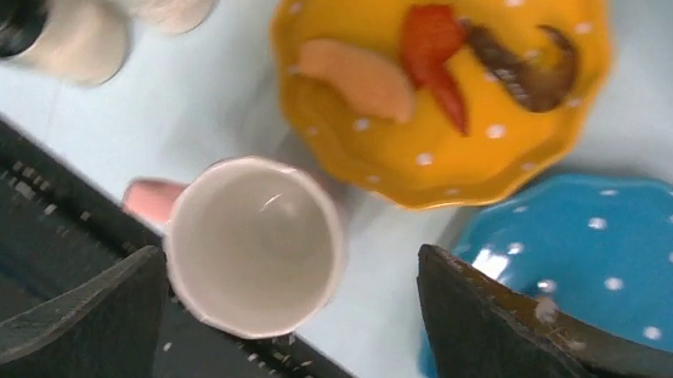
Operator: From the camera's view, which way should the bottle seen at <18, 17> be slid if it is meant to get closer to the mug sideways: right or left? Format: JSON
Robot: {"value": "right"}
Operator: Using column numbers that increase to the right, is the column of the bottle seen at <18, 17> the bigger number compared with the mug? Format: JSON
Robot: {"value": "no"}
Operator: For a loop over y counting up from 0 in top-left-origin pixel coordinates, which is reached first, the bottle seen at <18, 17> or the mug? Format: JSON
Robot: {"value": "the bottle"}
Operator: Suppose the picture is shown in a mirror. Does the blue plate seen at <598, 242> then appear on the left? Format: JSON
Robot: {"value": "yes"}
